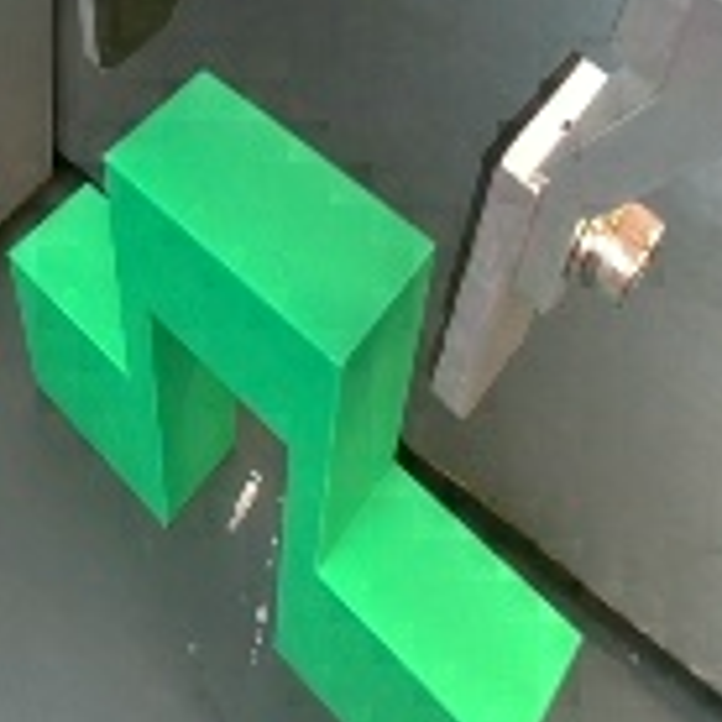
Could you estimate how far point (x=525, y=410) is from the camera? 9.3 inches
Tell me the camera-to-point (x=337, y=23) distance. 10.1 inches
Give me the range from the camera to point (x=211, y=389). 8.8 inches
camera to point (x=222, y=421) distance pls 9.3 inches
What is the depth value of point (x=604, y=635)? 9.4 inches
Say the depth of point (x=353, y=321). 5.8 inches
